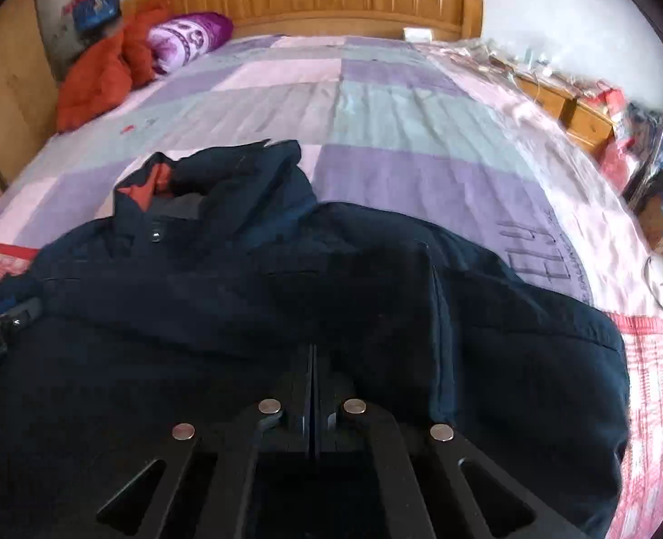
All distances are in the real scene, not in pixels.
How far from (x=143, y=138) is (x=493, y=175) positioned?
539mm

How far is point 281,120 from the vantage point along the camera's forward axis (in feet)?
1.392

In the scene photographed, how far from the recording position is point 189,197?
0.264 meters

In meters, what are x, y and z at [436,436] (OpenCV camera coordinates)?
(0.023, 0.036, 0.061)

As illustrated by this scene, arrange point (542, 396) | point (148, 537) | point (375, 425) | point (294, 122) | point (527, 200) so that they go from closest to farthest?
point (148, 537)
point (375, 425)
point (542, 396)
point (527, 200)
point (294, 122)

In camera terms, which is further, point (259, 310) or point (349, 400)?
point (259, 310)

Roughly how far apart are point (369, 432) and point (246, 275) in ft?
0.328

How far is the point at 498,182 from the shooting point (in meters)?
0.304

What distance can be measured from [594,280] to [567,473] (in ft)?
0.649

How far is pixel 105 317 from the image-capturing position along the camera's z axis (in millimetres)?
137

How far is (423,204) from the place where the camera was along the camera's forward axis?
11.09 inches

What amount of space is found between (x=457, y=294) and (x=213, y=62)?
986 millimetres

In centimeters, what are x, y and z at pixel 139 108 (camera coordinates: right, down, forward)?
(-44.6, -38.8, 59.1)

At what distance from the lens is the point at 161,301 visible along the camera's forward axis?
139mm

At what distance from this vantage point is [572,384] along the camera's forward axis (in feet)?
0.342

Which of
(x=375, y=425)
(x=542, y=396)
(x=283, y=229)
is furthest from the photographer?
(x=283, y=229)

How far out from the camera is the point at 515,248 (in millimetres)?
240

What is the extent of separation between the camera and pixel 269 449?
0.060m

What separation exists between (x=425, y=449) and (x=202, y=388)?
3.64 inches

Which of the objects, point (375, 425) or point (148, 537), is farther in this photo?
point (375, 425)

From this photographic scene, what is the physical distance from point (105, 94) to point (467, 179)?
3.250ft

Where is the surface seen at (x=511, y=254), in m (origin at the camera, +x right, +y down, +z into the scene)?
(0.146, -0.014, 0.234)

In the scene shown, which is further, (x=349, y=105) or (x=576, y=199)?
(x=349, y=105)
